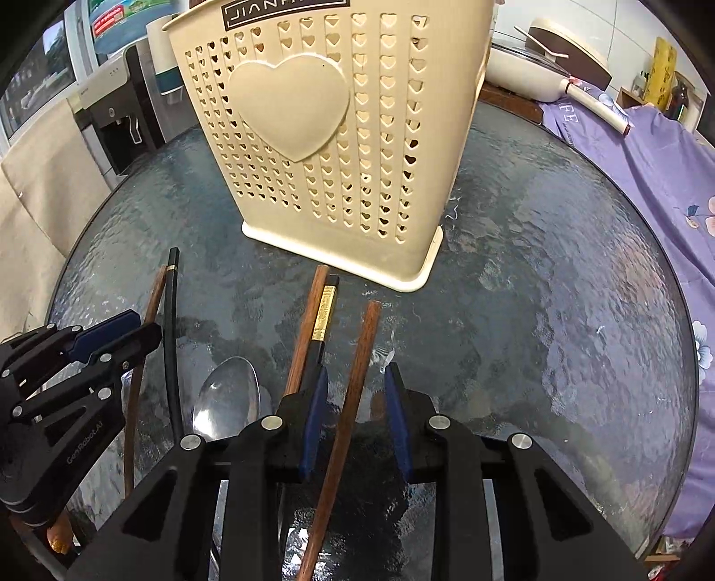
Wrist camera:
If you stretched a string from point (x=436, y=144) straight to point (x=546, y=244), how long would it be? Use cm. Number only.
16.1

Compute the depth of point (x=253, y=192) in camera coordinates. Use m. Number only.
0.143

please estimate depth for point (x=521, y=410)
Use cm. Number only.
11.7

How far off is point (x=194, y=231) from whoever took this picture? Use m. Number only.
0.190

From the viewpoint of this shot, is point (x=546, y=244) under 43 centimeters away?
yes

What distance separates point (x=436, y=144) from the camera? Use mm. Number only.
75

